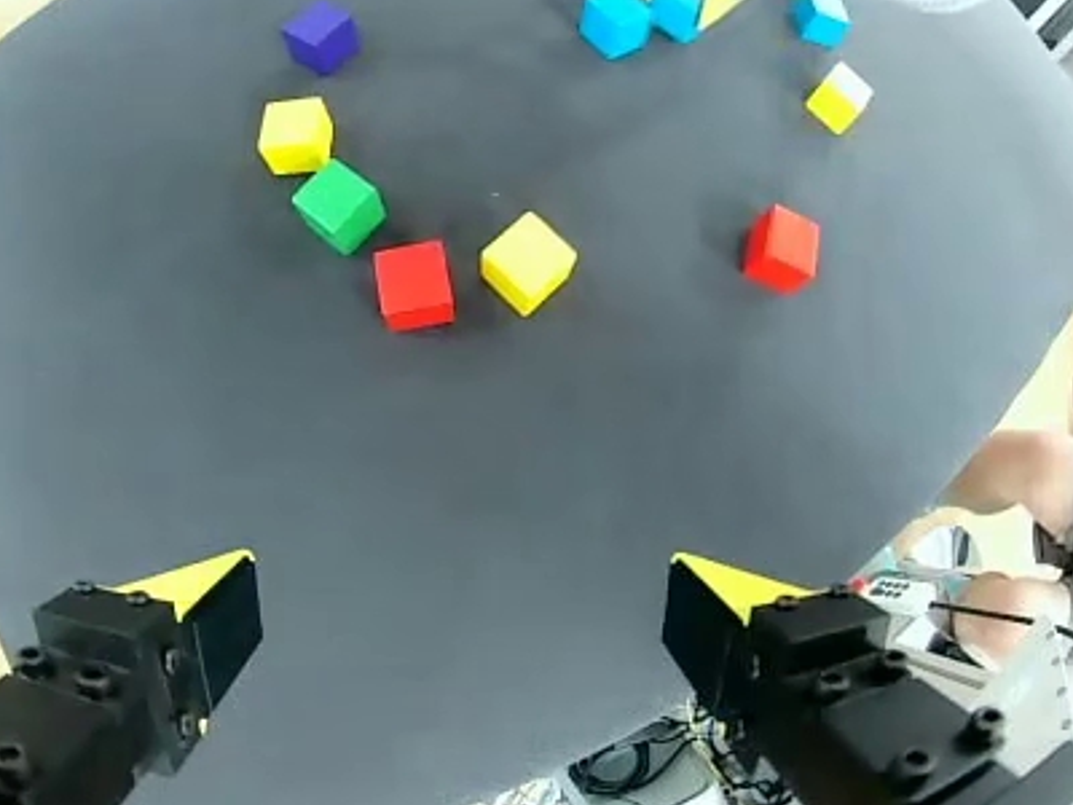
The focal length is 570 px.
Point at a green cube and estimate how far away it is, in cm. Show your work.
Position in the image: (336, 202)
Endpoints: (316, 230), (365, 181)
Apparent size = √((365 − 316)² + (230 − 181)²) = 69 px
Actual size ≈ 3.2 cm
Distance from the camera = focal length × actual size ÷ apparent size = 570 × 3.2 ÷ 69 = 26.4 cm
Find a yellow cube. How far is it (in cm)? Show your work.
Position in the image: (527, 261)
Endpoints: (500, 234), (553, 287)
Apparent size = √((553 − 500)² + (287 − 234)²) = 75 px
Actual size ≈ 3.3 cm
Distance from the camera = focal length × actual size ÷ apparent size = 570 × 3.3 ÷ 75 = 25.1 cm
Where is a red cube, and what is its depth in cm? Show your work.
Position in the image: (414, 283)
Endpoints: (380, 292), (449, 280)
Apparent size = √((449 − 380)² + (292 − 280)²) = 70 px
Actual size ≈ 3.0 cm
Distance from the camera = focal length × actual size ÷ apparent size = 570 × 3.0 ÷ 70 = 24.4 cm
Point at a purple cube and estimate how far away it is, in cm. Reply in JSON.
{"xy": [323, 33], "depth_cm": 27.6}
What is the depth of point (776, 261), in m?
0.240
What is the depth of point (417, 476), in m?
0.252
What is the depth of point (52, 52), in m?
0.329
